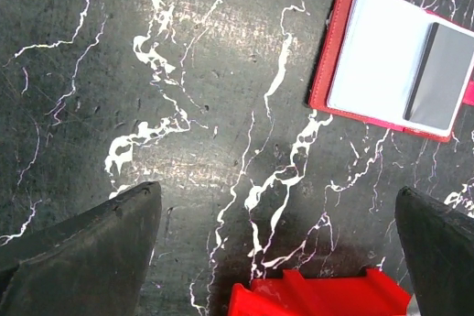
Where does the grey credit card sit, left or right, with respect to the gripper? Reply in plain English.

I'm going with right.

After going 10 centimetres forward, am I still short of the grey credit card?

yes

